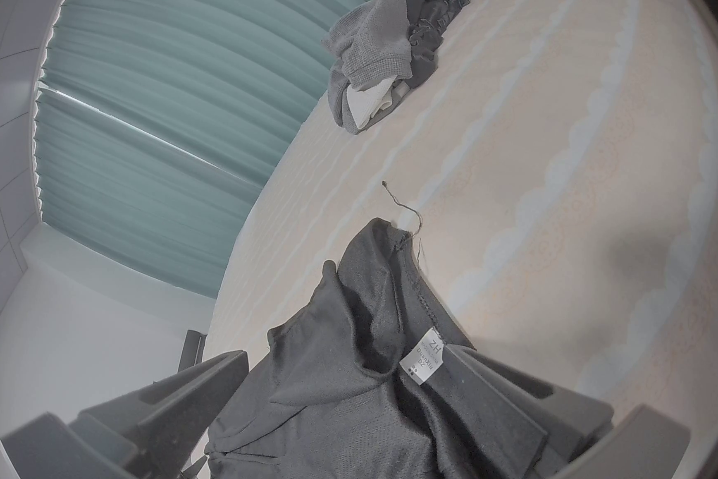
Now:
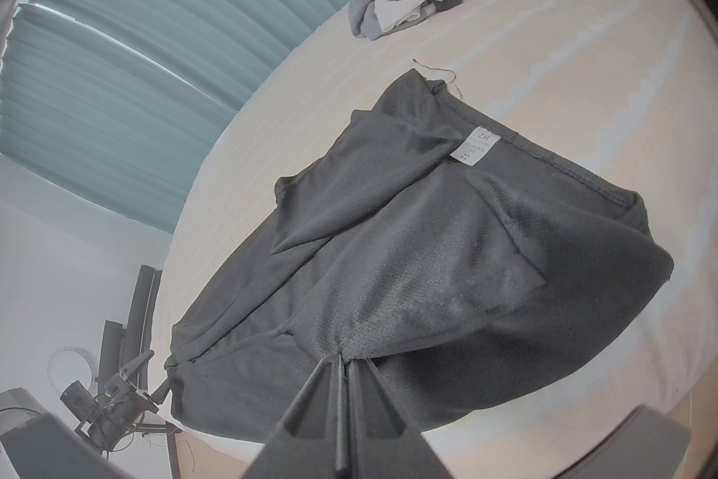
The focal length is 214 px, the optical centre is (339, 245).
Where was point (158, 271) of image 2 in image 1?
[203, 335]
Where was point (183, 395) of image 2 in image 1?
[218, 478]
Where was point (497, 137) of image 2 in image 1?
[447, 350]
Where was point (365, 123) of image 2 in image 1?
[328, 295]
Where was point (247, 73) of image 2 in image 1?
[266, 149]
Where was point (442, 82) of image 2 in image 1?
[406, 235]
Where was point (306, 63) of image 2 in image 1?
[307, 150]
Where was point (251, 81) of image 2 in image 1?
[271, 156]
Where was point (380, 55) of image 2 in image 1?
[358, 163]
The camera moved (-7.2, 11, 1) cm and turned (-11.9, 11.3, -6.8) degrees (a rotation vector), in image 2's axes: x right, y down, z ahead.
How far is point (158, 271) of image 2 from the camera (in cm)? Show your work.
Match in image 1: (203, 335)
Lens distortion: too large to triangulate
Depth by eye ≈ 181.2 cm
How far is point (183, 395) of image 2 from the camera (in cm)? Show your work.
Match in image 1: (218, 478)
Lens distortion: too large to triangulate
Depth by eye ≈ 26.6 cm
